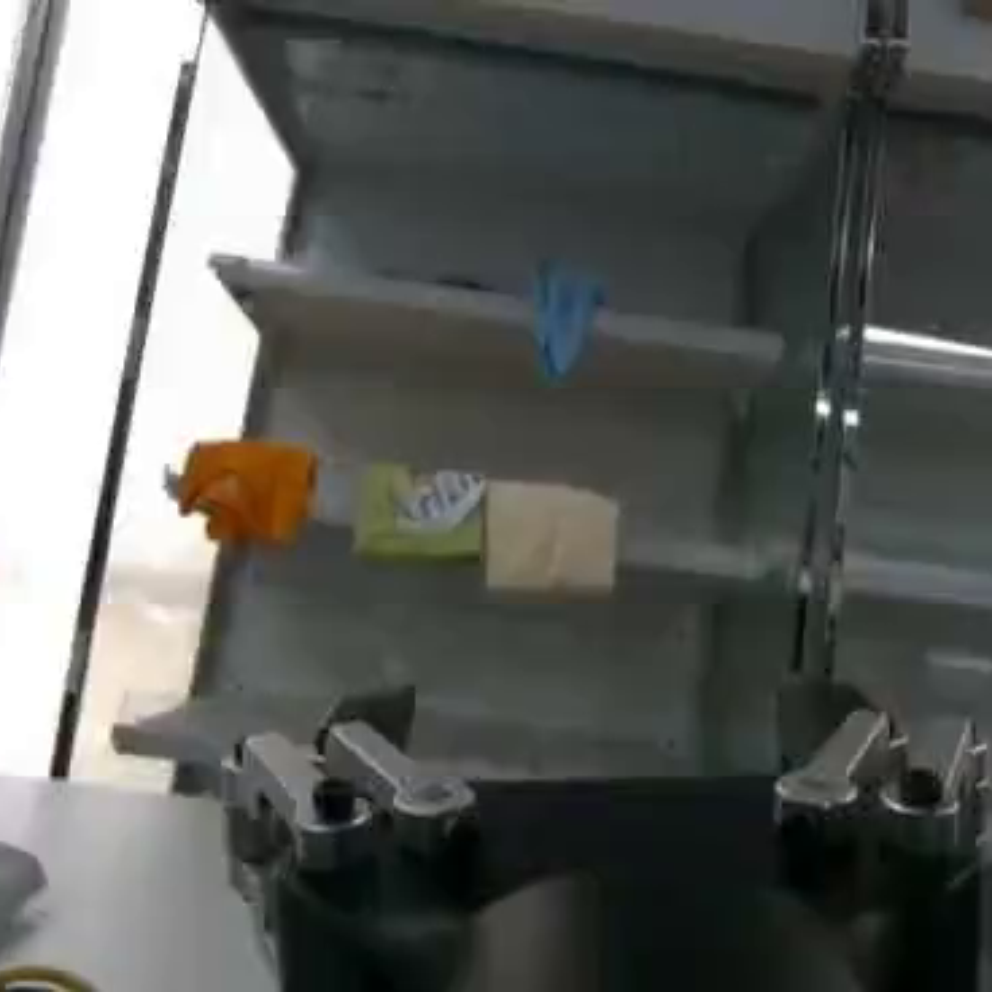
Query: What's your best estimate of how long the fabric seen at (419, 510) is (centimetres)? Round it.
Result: about 17 cm
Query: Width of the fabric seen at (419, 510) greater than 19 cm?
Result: no
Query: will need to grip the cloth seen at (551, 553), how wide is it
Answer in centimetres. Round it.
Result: about 19 cm
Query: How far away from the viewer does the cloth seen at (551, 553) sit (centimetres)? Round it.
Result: about 129 cm
